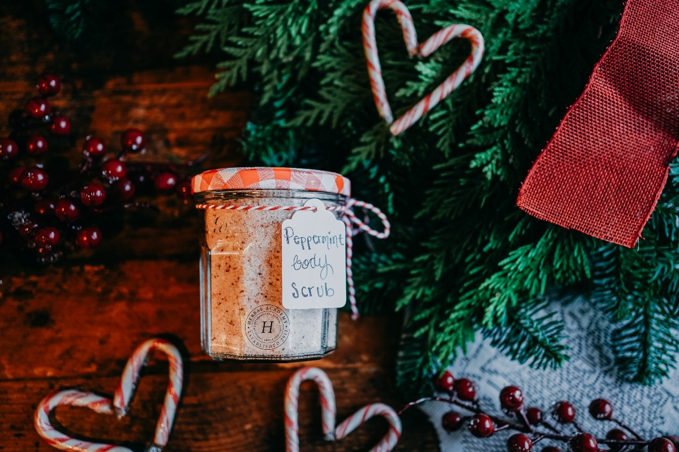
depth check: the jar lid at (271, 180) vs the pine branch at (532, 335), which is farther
pine branch
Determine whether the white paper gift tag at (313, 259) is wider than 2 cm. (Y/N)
Y
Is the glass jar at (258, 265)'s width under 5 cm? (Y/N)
N
